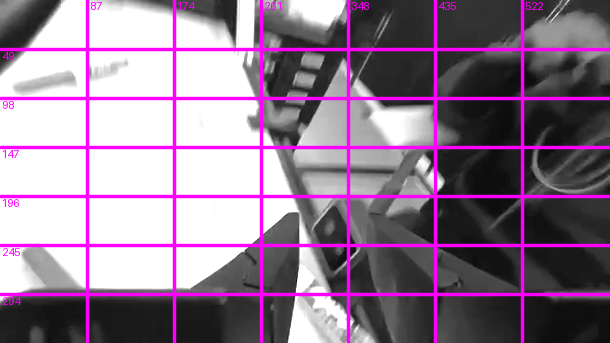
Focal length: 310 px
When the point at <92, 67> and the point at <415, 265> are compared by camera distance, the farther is the point at <92, 67>.
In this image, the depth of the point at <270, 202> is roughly 267 mm.
